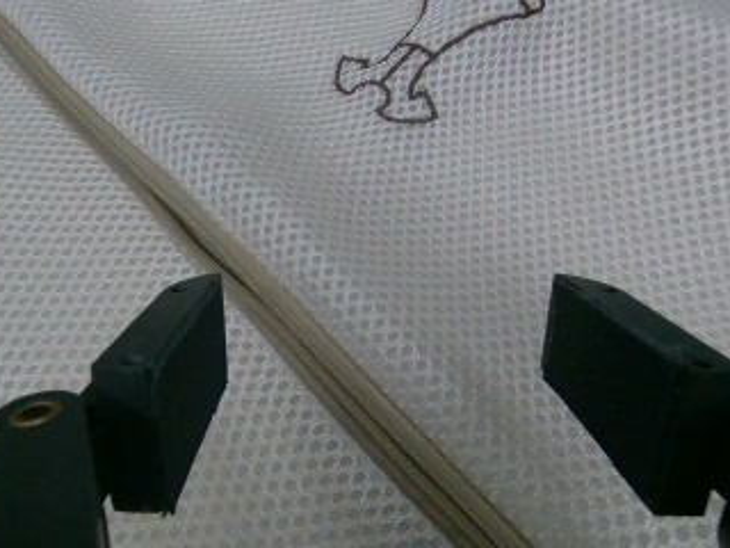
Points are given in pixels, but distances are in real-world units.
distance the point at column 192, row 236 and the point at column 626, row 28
15.9 cm
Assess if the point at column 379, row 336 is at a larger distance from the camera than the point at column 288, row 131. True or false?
False
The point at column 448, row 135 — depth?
16.7 cm
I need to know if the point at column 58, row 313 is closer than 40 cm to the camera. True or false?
True
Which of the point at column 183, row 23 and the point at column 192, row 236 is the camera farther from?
The point at column 183, row 23
